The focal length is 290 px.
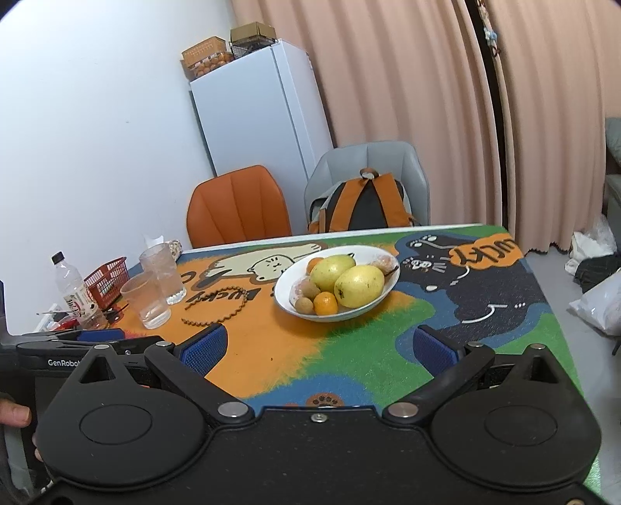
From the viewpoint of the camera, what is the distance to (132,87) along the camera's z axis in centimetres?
89.2

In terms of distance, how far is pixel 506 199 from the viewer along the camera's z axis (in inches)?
57.75

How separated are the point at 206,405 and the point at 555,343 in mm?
387

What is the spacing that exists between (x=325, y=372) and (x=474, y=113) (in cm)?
154.7

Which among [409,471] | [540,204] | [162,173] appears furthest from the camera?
[540,204]

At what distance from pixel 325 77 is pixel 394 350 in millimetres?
1579

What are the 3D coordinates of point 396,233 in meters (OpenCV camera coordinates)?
(0.176, -0.052, 0.641)

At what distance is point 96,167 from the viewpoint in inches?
31.01

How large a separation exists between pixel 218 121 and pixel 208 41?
44.6 cm

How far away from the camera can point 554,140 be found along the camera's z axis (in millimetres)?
1159

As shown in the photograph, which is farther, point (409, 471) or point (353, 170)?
point (353, 170)

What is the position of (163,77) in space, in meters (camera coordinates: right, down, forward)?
(-0.745, -0.856, 1.046)

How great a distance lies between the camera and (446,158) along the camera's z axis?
58.03 inches

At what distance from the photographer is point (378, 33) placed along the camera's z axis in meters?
1.239

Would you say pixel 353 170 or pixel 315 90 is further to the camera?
pixel 315 90

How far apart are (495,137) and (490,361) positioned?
5.434 feet

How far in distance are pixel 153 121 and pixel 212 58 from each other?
17.23 inches

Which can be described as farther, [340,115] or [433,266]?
[340,115]

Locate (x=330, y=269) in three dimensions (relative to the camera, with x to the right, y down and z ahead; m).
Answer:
(0.018, 0.021, 0.443)

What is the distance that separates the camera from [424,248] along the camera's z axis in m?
0.553

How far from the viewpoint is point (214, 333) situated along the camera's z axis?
11.4cm

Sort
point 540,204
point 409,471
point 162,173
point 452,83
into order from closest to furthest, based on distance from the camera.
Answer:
point 409,471 < point 162,173 < point 452,83 < point 540,204

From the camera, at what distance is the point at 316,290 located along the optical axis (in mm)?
436
